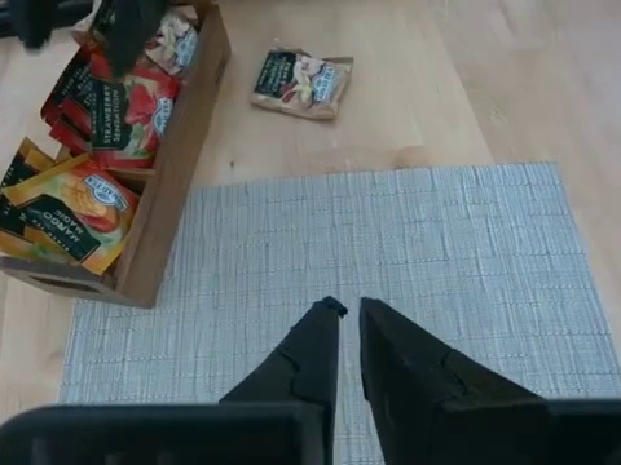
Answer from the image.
depth from camera for the spot at x=379, y=336
Round it.
approximately 3 inches
What's the distance from my viewpoint to the spot at x=556, y=185? Round it.
approximately 12 inches
How far from the camera would you say the spot at x=481, y=335 is? Round it.
approximately 11 inches
From where this photo was taken, how far away is the spot at x=9, y=413? Round it.
approximately 10 inches
Give the depth of the spot at x=300, y=271 relative to the camera. Round it.
approximately 11 inches
Kindly provide the distance between the spot at x=269, y=344 and the spot at x=379, y=336. Round it.
approximately 8 inches
what's the real distance the spot at x=590, y=200 to the spot at x=481, y=335
Round it.
approximately 5 inches
How far is the spot at x=590, y=200 from where the picture was taken? Round it.
approximately 12 inches
